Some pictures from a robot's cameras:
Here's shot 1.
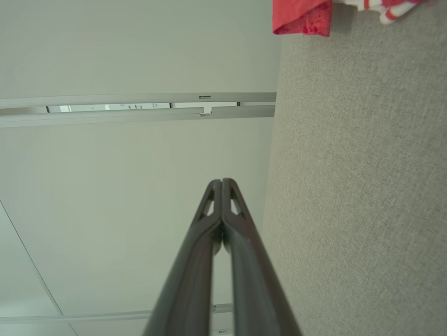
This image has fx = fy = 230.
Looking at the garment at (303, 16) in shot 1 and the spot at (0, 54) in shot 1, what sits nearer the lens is the garment at (303, 16) in shot 1.
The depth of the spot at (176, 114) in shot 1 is 70 centimeters.
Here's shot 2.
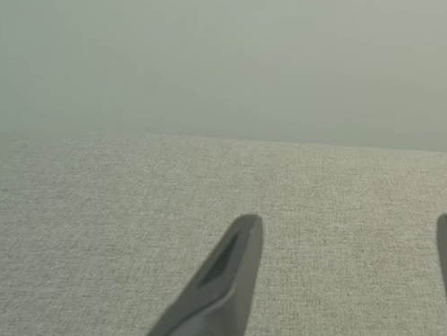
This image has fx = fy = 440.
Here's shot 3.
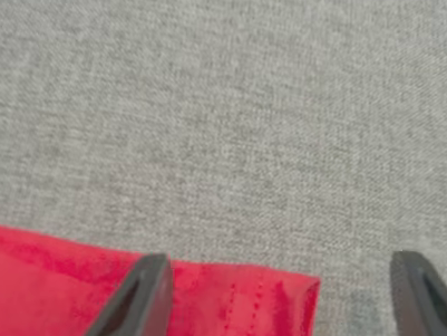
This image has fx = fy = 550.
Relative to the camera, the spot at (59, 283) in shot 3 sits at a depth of 11 centimeters.
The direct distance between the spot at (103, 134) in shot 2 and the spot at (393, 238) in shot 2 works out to 26 centimeters.
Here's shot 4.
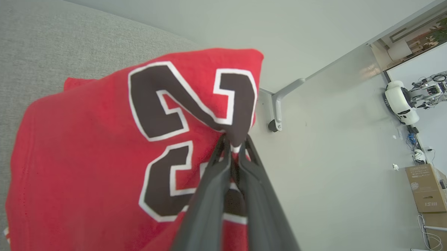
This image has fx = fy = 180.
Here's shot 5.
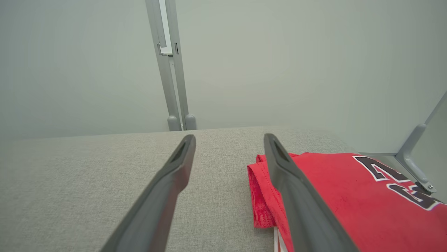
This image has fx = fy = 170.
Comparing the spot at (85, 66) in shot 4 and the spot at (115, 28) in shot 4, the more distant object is the spot at (115, 28) in shot 4.
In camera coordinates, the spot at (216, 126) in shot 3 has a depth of 13 centimeters.
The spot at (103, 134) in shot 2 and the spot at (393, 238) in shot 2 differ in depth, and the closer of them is the spot at (393, 238) in shot 2.
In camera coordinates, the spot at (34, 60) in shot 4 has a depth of 20 centimeters.
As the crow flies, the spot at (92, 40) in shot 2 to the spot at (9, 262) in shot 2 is 46 centimeters.
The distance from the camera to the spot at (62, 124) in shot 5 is 65 centimeters.
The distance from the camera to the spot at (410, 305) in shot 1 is 15 centimeters.
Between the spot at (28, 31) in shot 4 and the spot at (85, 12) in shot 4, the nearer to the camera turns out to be the spot at (28, 31) in shot 4.
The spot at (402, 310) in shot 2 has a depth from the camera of 19 centimeters.
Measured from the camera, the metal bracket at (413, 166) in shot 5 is 77 centimeters away.
